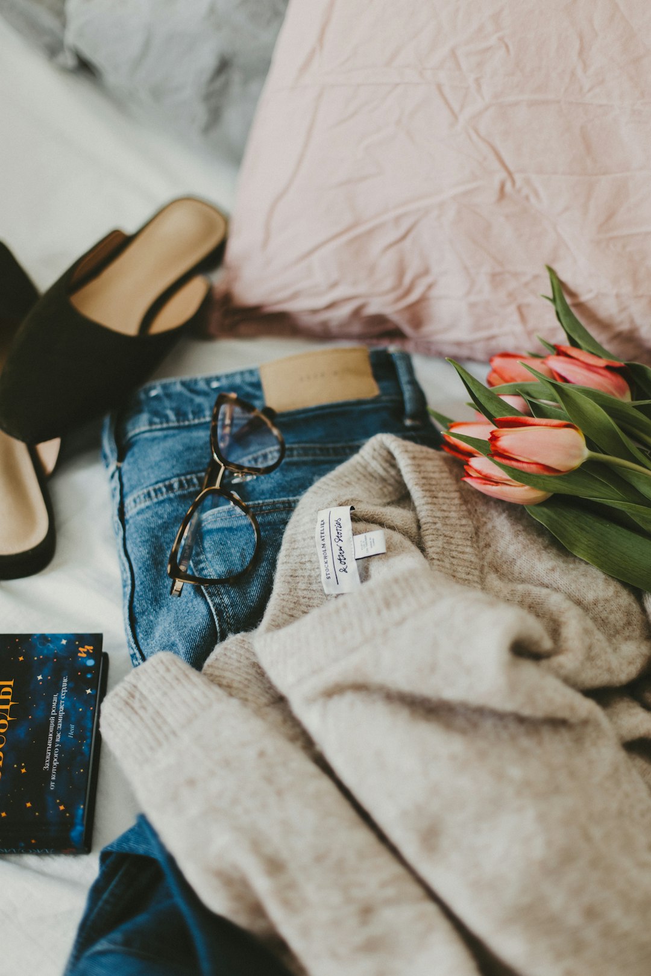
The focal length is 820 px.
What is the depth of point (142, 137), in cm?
75.8
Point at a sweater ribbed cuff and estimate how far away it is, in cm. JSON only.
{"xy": [342, 626], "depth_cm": 42.8}
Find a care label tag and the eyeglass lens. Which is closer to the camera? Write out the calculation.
Care label tag: pixel (337, 550), depth ≈ 48.5 cm
Eyeglass lens: pixel (217, 539), depth ≈ 53.8 cm
Depths: 48.5 < 53.8
Closer to the camera: care label tag
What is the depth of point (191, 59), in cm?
66.3
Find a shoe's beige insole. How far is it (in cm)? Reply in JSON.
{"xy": [154, 272], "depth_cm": 71.4}
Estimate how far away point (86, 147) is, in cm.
73.4
